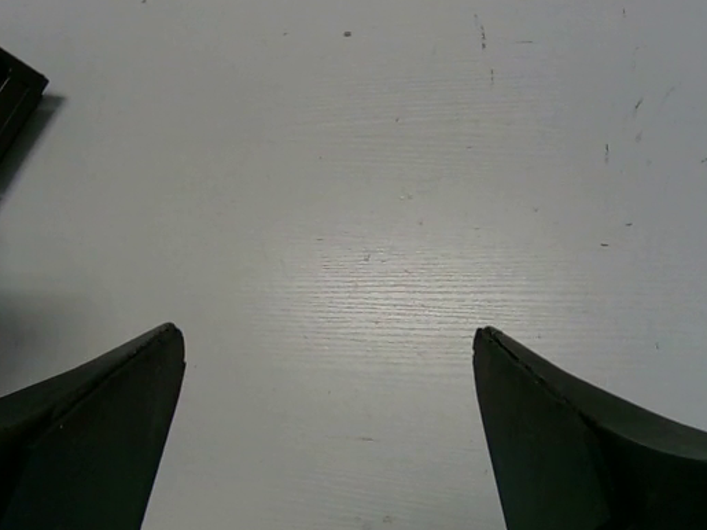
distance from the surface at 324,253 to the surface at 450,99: 15.5 cm.
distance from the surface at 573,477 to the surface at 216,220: 38.3 cm.
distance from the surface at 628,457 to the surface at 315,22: 46.6 cm.
